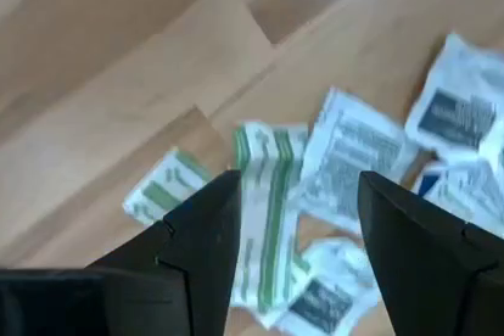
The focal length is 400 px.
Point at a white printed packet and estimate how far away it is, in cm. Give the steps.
Location: (178, 177)
Edge pixels: (137, 218), (195, 159)
Size in the image = √((195 − 137)² + (218 − 159)²) = 83 px
True size ≈ 3.5 cm
Depth = focal length × true size ÷ size in the image = 400 × 3.5 ÷ 83 = 16.9 cm
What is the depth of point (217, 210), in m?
0.08
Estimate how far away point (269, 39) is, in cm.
16.1
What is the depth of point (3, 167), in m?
0.15
